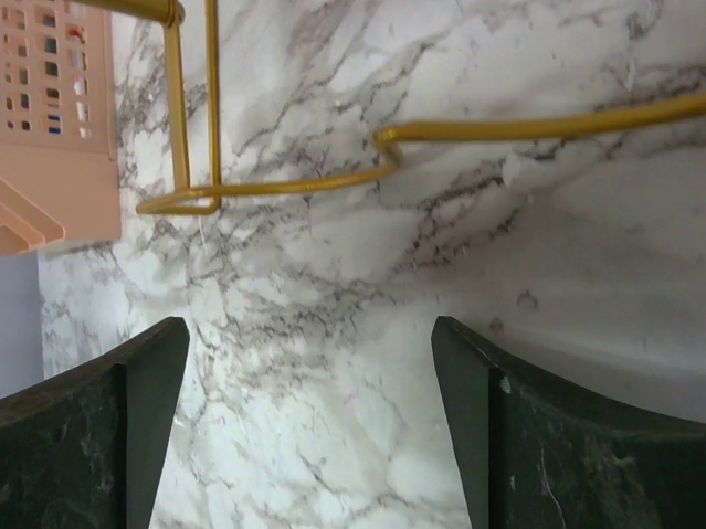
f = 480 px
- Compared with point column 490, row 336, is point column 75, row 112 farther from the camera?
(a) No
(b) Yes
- b
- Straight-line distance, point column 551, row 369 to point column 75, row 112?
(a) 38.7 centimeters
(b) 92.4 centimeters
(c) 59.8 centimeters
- a
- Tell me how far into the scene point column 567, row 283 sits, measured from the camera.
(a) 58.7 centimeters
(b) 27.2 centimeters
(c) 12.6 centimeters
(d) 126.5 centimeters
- c
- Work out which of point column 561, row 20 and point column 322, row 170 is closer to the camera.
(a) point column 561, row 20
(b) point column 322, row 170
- a
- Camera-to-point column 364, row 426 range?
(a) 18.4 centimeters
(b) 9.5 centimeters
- a
